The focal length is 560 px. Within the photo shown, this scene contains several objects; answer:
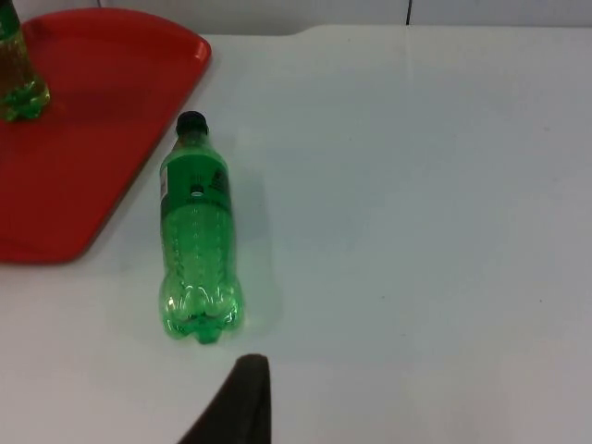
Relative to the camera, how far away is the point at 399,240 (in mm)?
497

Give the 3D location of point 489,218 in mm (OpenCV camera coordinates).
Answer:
(176, -18, 511)

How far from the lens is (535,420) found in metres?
0.392

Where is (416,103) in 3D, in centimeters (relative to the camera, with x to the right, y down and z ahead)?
(13.4, -14.9, 62.1)

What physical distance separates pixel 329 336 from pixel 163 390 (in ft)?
0.427

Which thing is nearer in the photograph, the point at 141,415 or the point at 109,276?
the point at 141,415

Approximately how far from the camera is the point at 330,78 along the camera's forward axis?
65.5 centimetres

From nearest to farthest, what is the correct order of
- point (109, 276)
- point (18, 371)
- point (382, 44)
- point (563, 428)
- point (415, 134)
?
point (563, 428), point (18, 371), point (109, 276), point (415, 134), point (382, 44)

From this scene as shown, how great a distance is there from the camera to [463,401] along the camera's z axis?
40.1cm

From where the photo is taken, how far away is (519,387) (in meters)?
0.408

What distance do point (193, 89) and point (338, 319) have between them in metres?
0.339

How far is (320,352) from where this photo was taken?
428 millimetres

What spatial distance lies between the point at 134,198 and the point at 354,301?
0.234m

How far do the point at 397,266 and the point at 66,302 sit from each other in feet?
0.904

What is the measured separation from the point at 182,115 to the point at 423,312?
0.297 meters

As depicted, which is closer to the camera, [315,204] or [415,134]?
[315,204]

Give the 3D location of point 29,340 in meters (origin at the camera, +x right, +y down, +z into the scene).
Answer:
(-0.206, 0.080, 0.442)

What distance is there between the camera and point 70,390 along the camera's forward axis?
1.360 ft

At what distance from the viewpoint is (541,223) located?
1.661 feet

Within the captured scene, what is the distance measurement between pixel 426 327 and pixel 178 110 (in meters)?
0.355

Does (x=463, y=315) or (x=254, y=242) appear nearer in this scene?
(x=463, y=315)

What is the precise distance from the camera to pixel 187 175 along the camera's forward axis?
1.546ft

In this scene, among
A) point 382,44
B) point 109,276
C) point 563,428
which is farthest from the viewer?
point 382,44
